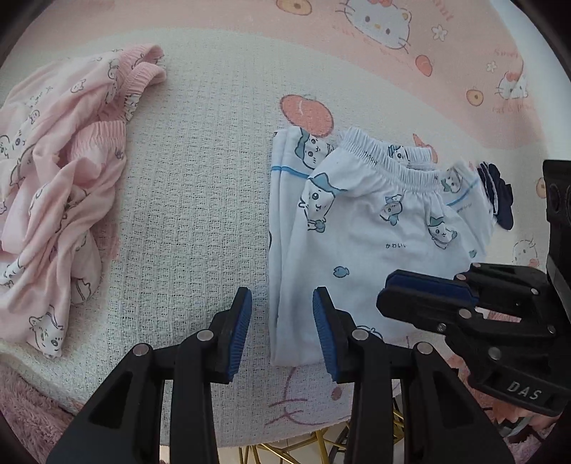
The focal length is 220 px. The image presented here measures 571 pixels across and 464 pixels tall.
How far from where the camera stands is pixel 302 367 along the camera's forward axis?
0.404 feet

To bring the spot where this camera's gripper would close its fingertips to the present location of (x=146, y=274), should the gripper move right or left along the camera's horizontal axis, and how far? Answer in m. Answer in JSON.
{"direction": "left", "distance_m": 0.073}

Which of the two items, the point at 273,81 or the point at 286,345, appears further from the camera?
the point at 273,81

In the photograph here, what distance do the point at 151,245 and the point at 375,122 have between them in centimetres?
22.4

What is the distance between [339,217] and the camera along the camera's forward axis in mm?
135

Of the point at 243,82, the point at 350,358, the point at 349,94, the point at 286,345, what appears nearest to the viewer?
the point at 350,358

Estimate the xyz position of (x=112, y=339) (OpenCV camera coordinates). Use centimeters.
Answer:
(-9.7, 5.9, 8.9)

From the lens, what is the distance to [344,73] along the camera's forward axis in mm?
198

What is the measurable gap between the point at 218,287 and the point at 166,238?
4.0 cm

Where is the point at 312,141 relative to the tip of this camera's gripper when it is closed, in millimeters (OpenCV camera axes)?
(22, -102, 14)

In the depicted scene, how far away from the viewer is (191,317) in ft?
0.353

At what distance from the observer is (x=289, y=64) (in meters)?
0.172

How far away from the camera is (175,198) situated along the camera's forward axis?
116mm

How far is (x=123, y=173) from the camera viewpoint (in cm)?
10.8

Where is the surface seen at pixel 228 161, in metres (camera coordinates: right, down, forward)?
(-0.033, -0.047, 0.131)

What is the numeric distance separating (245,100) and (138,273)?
0.462ft

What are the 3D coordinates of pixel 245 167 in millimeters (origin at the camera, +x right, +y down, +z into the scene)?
(-22, -43, 133)

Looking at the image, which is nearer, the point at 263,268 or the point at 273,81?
the point at 263,268

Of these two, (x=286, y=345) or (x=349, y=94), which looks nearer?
(x=286, y=345)

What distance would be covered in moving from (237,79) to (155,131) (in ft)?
0.273

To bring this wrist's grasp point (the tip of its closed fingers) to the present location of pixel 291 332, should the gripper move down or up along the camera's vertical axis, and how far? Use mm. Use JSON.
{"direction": "down", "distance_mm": 23}

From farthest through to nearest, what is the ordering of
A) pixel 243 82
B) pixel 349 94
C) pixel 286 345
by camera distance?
1. pixel 349 94
2. pixel 243 82
3. pixel 286 345

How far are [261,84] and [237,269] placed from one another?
15.0cm

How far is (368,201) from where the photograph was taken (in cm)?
14.5

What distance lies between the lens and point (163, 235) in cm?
11.1

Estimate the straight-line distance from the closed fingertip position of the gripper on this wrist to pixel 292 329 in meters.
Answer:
0.023

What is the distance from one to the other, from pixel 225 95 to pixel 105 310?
168 millimetres
